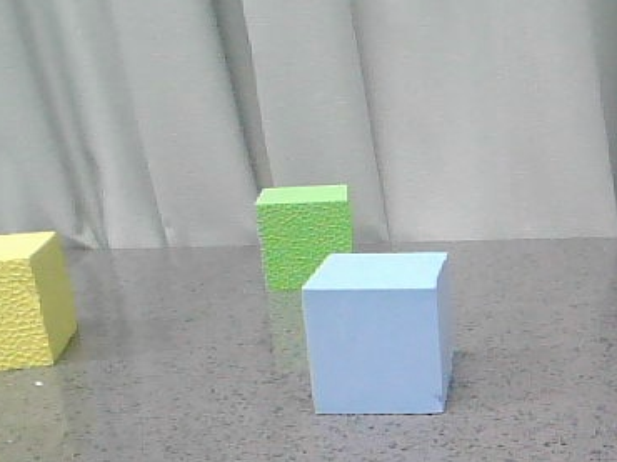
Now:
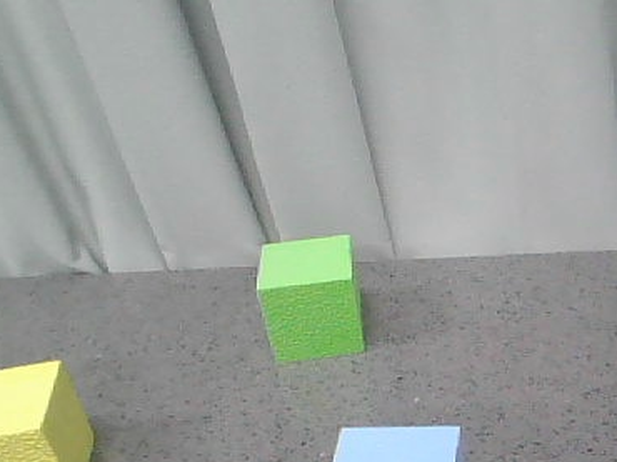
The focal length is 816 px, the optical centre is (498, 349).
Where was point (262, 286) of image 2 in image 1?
[259, 206]
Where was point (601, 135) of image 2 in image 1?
[588, 120]
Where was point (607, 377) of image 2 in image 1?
[595, 297]
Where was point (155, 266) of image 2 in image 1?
[156, 243]
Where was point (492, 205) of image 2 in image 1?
[485, 189]
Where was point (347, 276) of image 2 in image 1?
[343, 200]
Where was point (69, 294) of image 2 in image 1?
[68, 259]
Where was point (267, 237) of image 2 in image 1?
hidden
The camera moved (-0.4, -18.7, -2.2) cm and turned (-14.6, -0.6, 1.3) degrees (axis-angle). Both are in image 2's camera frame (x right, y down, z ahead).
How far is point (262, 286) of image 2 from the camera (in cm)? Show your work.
Match in image 1: (259, 206)
Lens distortion: small
With the camera's turn undone = (259, 206) rotated by (14.6, 0.6, -1.3) degrees = (243, -17)
Shift in y = -17 − 286 = -303 px
Pixels from centre = -17 − 349 = -366 px
Depth = (focal length × move down − pixels from centre × move ahead) ÷ shift = (816 × (-18.7) − (-366) × (-2.2)) ÷ (-303) = (-15259.2 − 805.2) ÷ (-303) = -16064.4 ÷ (-303) = 53.0 cm
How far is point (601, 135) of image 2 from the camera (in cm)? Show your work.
Match in image 1: (588, 120)
Lens distortion: small
With the camera's turn undone = (588, 120) rotated by (14.6, 0.6, -1.3) degrees = (599, -130)
Shift in y = -130 − 135 = -265 px
Pixels from centre = -130 − 349 = -479 px
Depth = (focal length × move down − pixels from centre × move ahead) ÷ shift = (816 × (-18.7) − (-479) × (-2.2)) ÷ (-265) = (-15259.2 − 1053.8) ÷ (-265) = -16313 ÷ (-265) = 61.6 cm
